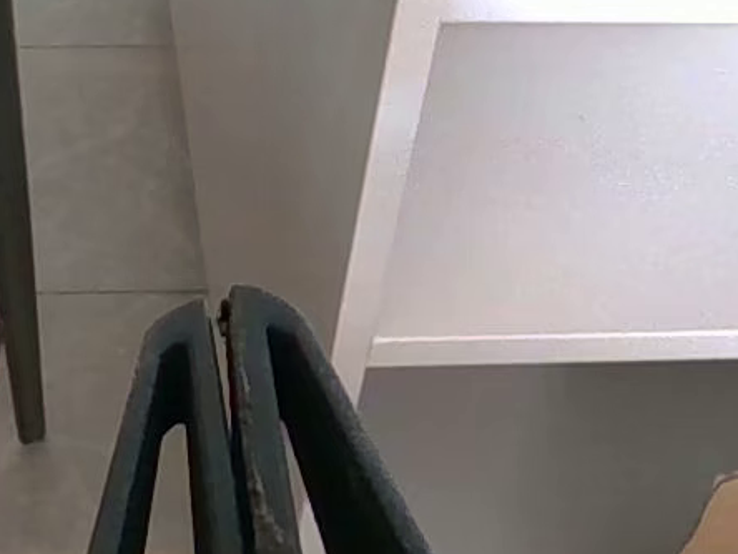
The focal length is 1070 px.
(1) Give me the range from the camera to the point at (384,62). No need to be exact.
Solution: 45 cm
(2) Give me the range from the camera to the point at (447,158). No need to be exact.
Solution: 68 cm
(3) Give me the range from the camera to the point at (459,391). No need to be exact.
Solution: 104 cm
